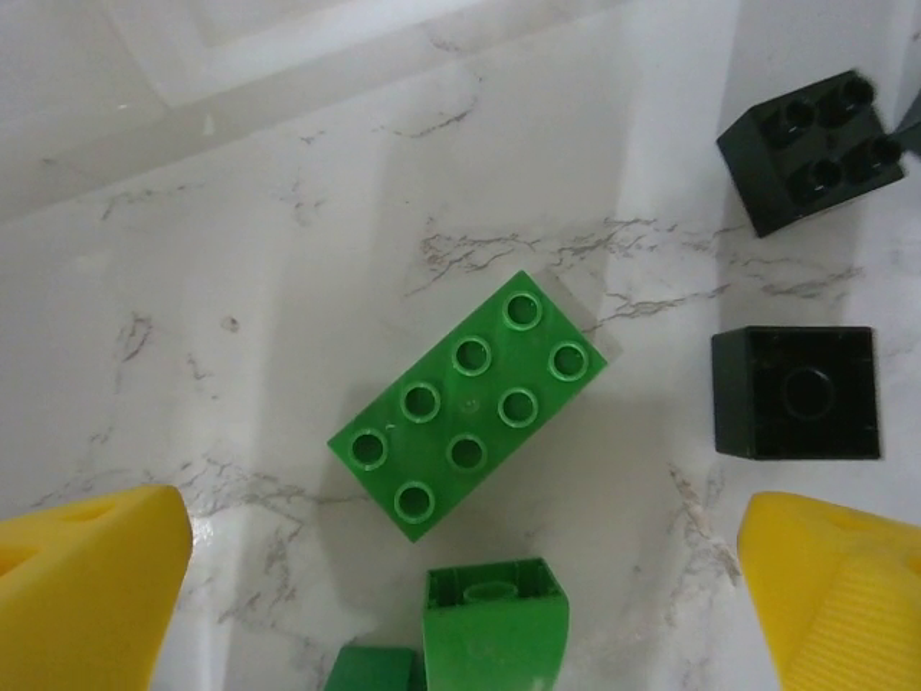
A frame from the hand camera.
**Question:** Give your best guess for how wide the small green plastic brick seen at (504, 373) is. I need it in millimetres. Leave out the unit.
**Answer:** 30

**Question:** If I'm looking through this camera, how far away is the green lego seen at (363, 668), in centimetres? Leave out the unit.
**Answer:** 13.4

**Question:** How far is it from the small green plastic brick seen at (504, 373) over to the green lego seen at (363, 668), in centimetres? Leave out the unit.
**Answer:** 7.8

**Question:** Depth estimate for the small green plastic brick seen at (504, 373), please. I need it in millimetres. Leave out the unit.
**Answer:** 132

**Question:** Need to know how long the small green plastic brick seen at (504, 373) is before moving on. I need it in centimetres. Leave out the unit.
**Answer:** 6.2

